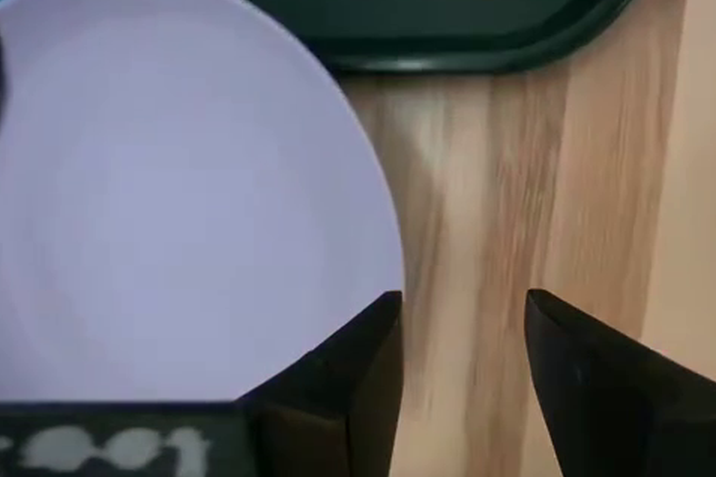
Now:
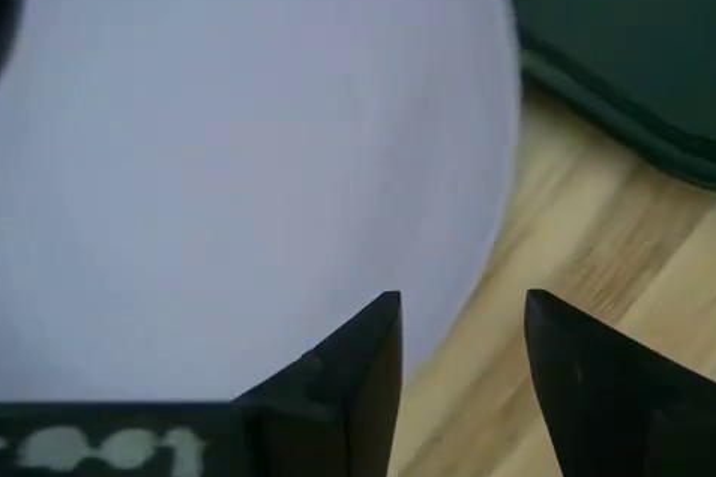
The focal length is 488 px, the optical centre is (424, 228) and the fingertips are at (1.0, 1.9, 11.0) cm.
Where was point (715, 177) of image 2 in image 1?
[552, 51]
